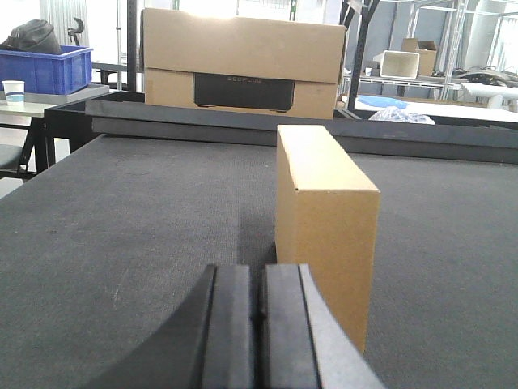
Moving the larger cardboard box near [238, 64] toward the blue bin near [63, 73]: is that a move to the left or to the right in this view?
[A] left
[B] right
Answer: [A]
Is the larger cardboard box near [238, 64] under 10 centimeters across?
[A] Yes
[B] No
Answer: [B]
Which is it for the larger cardboard box near [238, 64] to reach the blue bin near [63, 73]: farther from the camera, or closer to it?
[A] closer
[B] farther
Answer: [B]
